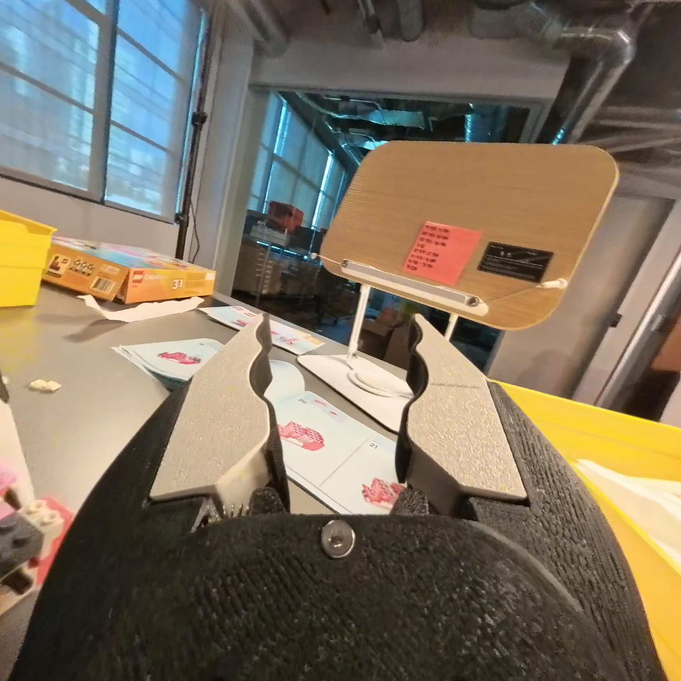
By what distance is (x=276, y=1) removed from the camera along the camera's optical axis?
2764mm

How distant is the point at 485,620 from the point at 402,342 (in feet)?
9.546

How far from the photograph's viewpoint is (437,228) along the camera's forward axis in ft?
1.295

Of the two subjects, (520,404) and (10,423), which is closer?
(10,423)

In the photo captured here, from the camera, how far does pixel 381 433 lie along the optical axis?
32.2cm

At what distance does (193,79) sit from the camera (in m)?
2.973

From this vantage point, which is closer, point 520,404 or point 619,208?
point 520,404

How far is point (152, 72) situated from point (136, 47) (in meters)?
0.176

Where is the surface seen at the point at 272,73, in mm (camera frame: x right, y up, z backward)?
(-708, 2797, -2994)

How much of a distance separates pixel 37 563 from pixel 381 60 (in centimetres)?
361.1

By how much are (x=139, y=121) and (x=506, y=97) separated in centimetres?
324.1

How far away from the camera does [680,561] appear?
144mm

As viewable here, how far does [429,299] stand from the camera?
1.212ft

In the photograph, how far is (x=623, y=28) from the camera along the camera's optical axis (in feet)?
5.801

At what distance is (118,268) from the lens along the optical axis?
1.481ft

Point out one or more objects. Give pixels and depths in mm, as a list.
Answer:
- wooden book stand (471,228): 373 mm
- open instruction booklet (331,442): 276 mm
- orange box (129,272): 454 mm

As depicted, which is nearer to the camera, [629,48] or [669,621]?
[669,621]

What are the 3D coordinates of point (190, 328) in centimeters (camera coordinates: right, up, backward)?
(-24.0, 1.8, -45.6)
